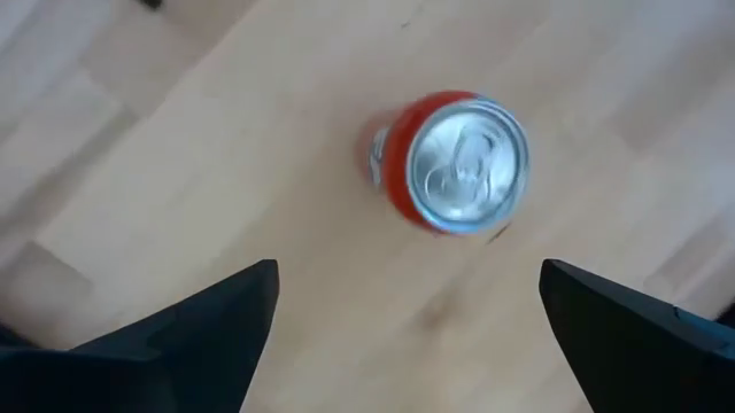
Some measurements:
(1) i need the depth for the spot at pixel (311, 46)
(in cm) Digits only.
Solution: 24.3
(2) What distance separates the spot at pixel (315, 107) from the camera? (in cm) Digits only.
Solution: 25.2
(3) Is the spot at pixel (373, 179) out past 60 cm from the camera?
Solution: no
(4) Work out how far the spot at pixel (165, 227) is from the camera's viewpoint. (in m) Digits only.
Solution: 0.255
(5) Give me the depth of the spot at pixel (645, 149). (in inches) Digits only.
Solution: 11.8
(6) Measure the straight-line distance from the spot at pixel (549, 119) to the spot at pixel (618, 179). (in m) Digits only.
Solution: 0.082
